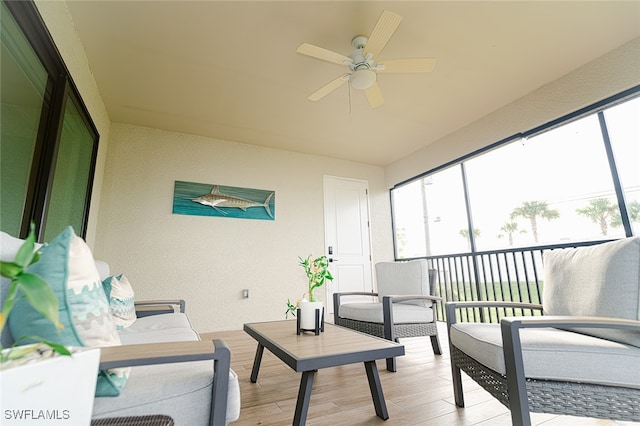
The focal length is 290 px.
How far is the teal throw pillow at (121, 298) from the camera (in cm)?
169.3
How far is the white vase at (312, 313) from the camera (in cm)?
181.3
